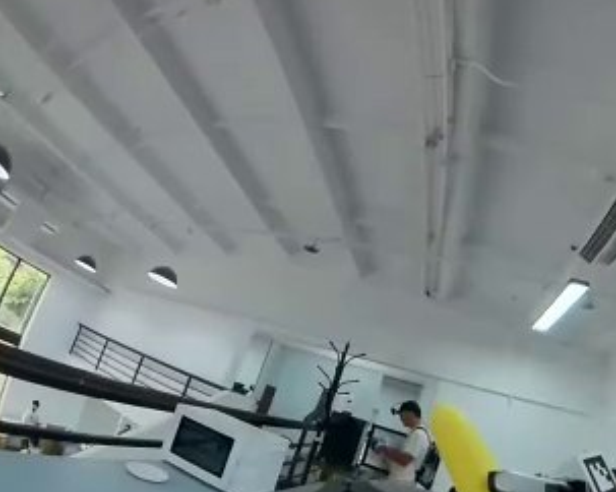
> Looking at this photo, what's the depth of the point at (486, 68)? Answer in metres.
About 1.829m.
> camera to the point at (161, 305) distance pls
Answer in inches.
About 249.9in.
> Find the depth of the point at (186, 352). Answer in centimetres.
About 554.3cm.
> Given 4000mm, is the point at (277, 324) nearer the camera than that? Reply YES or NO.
NO.
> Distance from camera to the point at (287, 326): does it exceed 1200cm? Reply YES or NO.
NO.
